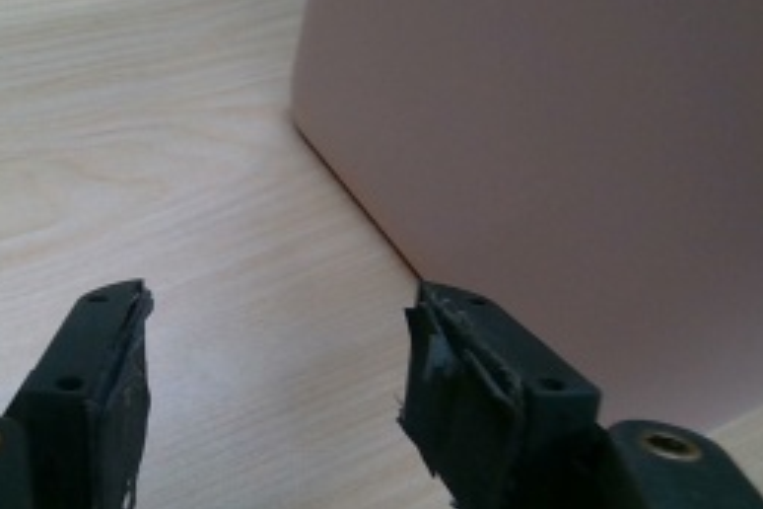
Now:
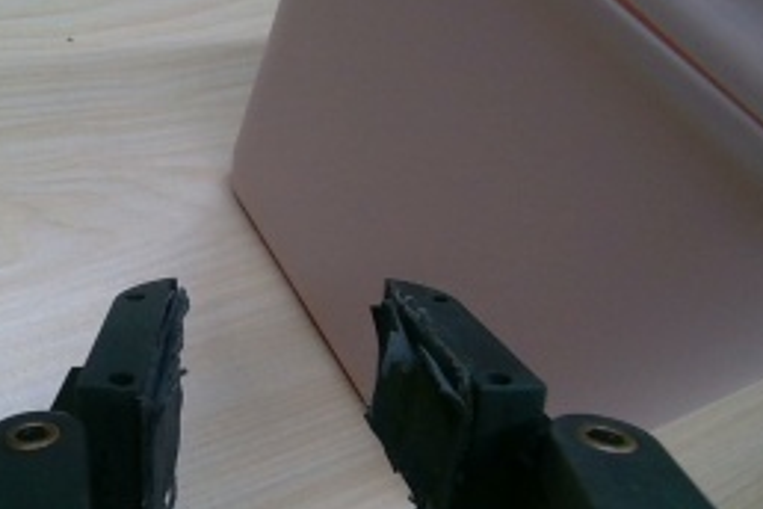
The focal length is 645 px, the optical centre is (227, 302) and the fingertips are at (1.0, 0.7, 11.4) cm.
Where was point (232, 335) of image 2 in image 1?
[310, 282]
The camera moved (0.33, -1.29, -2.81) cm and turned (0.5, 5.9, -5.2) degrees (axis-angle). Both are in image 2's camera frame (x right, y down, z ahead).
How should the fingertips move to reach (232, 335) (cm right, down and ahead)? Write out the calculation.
Match in image 1: (310, 282)
Lens distortion: small
Corrected for the turn = (310, 282) rotated by (-0.5, -5.9, 5.2) degrees = (244, 292)
Disparity in y = 292 - 335 = -43 px
Pixels from centre = 292 - 302 = -10 px
Depth = (focal length * move down - pixels from centre * move ahead) / disparity = (645 * (-1.29) - (-10) * (-2.81)) / (-43) = (-832.05 - 28.1) / (-43) = -860.15 / (-43) = 20.0 cm
Right of the camera = (x - centre x) * depth / focal length = (232 - 227) * 20.0 / 645 = 0.2 cm
Down from the camera = (y - centre y) * depth / focal length = (335 - 302) * 20.0 / 645 = 1.0 cm
Offset = (right, down, depth) - fingertips = (0.2, 1.0, 20.0) - (1.0, 0.7, 11.4) = (-0.8, 0.3, 8.6) cm
Between the fingers? no
